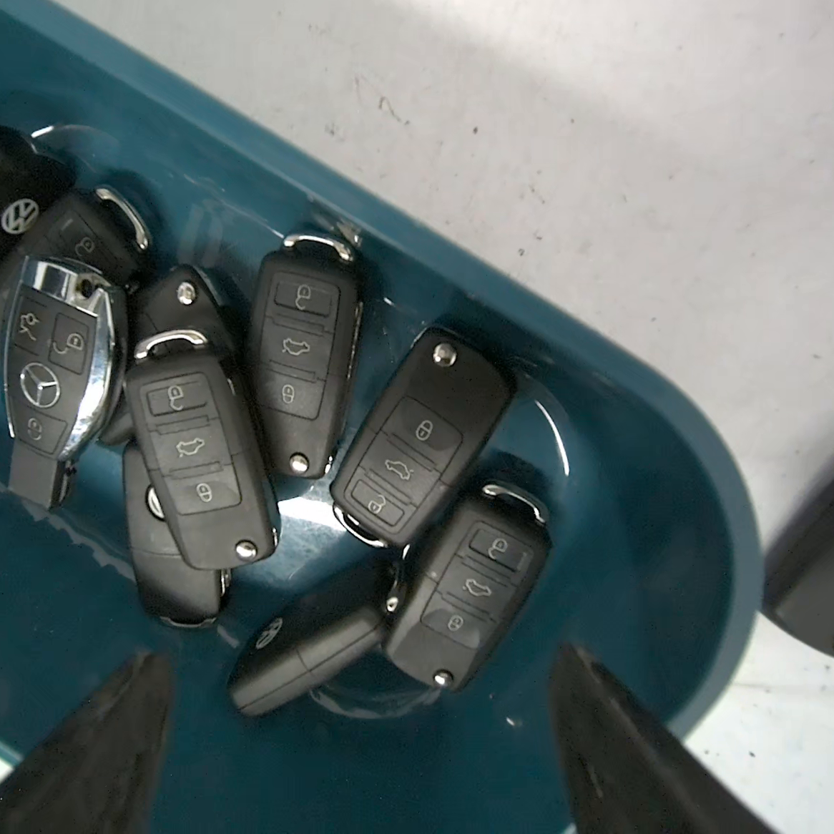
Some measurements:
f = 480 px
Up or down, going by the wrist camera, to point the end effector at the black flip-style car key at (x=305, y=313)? Up.
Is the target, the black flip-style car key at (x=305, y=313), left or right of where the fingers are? Left.
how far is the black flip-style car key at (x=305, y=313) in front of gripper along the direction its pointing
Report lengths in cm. 7.1 cm.
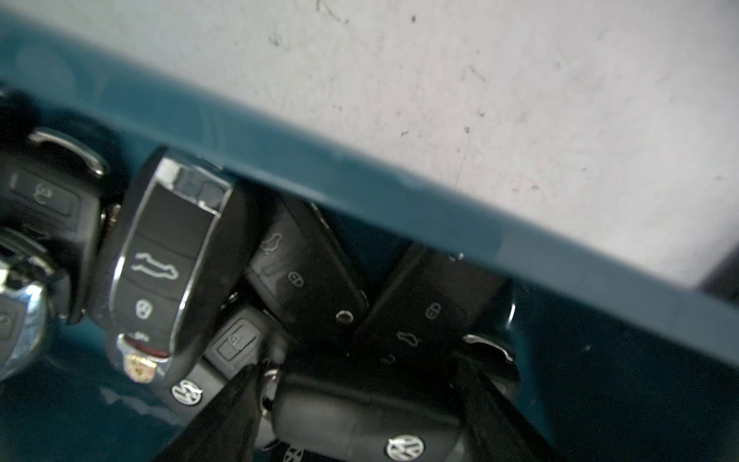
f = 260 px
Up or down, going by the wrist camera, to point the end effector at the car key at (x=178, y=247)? Up.
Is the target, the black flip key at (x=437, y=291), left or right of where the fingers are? Right.
